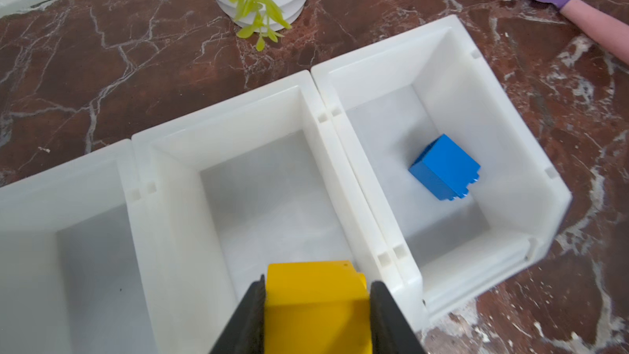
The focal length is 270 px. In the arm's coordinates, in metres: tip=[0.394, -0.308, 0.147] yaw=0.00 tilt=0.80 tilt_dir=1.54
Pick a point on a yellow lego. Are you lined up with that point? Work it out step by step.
Yellow lego: pixel (316, 320)
Spot straight below the gripper: (317, 298)
Gap right in the picture ≈ -0.001 m
Gap up in the picture ≈ -0.006 m
Picture right, in the arm's axes = (cos(yaw), sin(yaw)) = (cos(0.00), sin(0.00)) = (1.000, 0.000)
Picture up, in the arm's axes = (-sin(yaw), cos(yaw)) = (0.000, 1.000)
Move = gap right × picture right + gap up × picture up = -0.001 × (1.000, 0.000) + (-0.006) × (0.000, 1.000) = (-0.001, -0.006) m
Target = tip + move = (0.394, -0.308) + (-0.001, -0.006) = (0.393, -0.314) m
Distance to move = √((-0.001)² + (-0.006)²) = 0.006 m
Lined up (within 0.02 m)? 0.006 < 0.02, so yes
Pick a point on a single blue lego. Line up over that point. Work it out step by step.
Single blue lego: pixel (445, 169)
Spot straight below the gripper: (317, 298)
Gap right in the picture ≈ 0.107 m
Gap up in the picture ≈ 0.070 m
Picture right, in the arm's axes = (cos(yaw), sin(yaw)) = (cos(0.00), sin(0.00)) = (1.000, 0.000)
Picture up, in the arm's axes = (-sin(yaw), cos(yaw)) = (0.000, 1.000)
Move = gap right × picture right + gap up × picture up = 0.107 × (1.000, 0.000) + 0.070 × (0.000, 1.000) = (0.107, 0.070) m
Target = tip + move = (0.394, -0.308) + (0.107, 0.070) = (0.501, -0.238) m
Distance to move = √(0.107² + 0.070²) = 0.128 m
Lined up before moving (within 0.02 m)? 0.128 ≥ 0.02, so no
